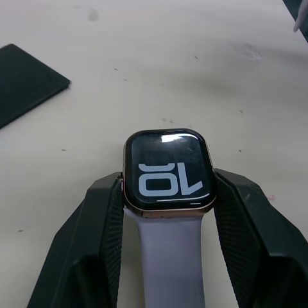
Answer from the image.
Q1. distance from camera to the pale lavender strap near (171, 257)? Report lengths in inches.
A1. Roughly 3 inches.

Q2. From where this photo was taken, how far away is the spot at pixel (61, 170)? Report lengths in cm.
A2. The camera is 13 centimetres from the spot at pixel (61, 170).

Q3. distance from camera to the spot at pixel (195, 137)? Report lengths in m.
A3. Looks like 0.11 metres.

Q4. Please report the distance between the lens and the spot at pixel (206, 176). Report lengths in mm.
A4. About 94 millimetres from the camera.

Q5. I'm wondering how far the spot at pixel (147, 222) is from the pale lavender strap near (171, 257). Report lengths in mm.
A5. Around 14 millimetres, point to point.

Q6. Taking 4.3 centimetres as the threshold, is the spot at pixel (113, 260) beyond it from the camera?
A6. Yep.

